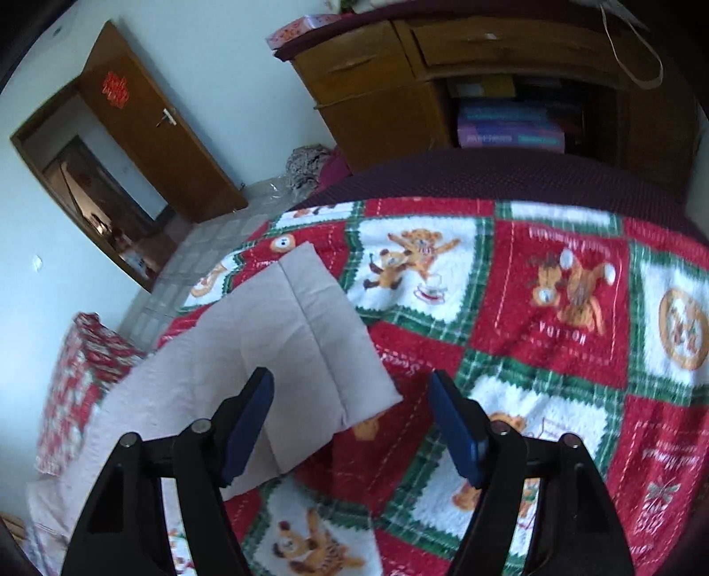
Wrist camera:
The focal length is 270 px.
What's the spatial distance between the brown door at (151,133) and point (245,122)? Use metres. 0.84 m
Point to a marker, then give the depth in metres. There isn't a marker in this view.
